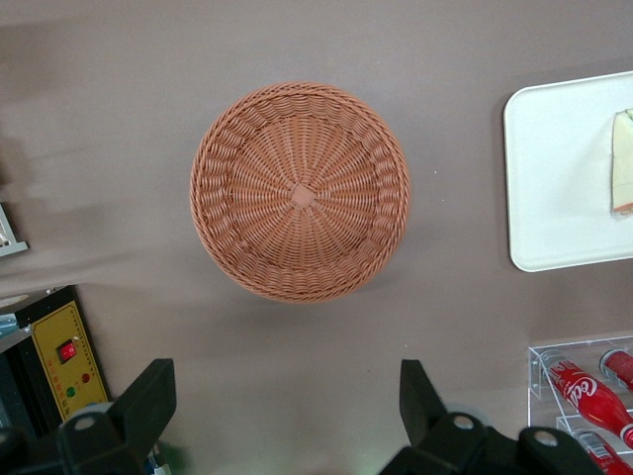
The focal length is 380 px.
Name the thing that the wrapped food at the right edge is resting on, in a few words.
A white rectangular tray
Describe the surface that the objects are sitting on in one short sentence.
The objects are on a plain, smooth grey surface.
Let me know the depth of the tray near x=553, y=168. [metres]
0.552 metres
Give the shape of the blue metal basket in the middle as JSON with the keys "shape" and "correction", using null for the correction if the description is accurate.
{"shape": "round", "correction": "The basket is brown and woven like wicker, not blue metal."}
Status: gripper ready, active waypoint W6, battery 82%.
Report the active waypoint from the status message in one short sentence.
The active waypoint is W6.
Along the viewing direction, how far away is pixel x=604, y=326 in metres?
0.604 metres
How far apart are pixel x=604, y=326 and the tray near x=553, y=168 in real space, point to point in metres?
0.270 metres
Please verify whether the lens is less than 0.29 metres from pixel x=393, y=336.
no
